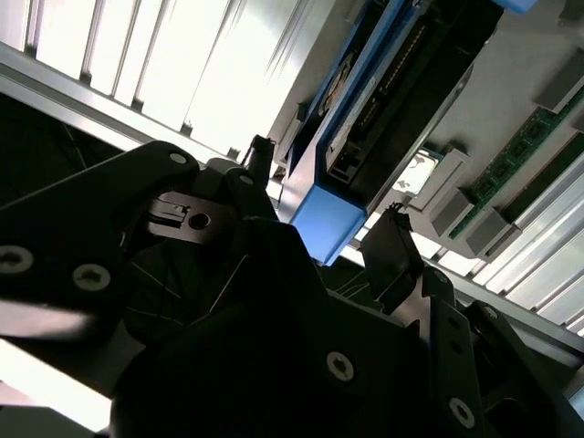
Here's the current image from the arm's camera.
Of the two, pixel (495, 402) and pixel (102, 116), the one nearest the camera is pixel (495, 402).
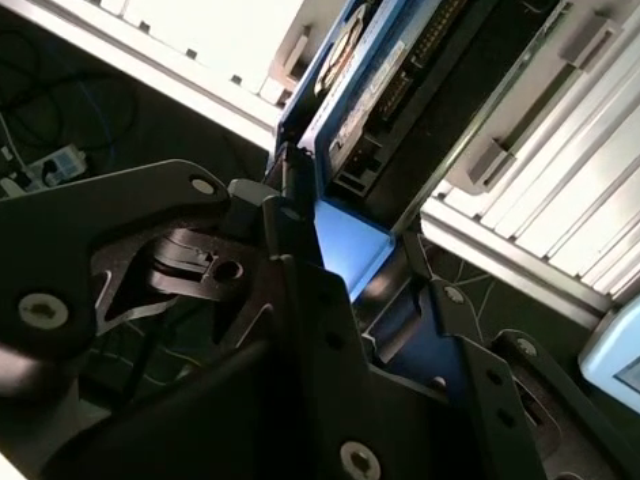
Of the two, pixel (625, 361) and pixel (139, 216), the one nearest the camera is pixel (139, 216).
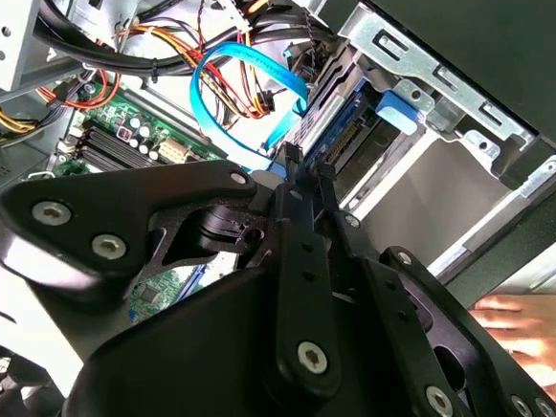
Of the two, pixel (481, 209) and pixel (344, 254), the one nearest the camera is pixel (344, 254).
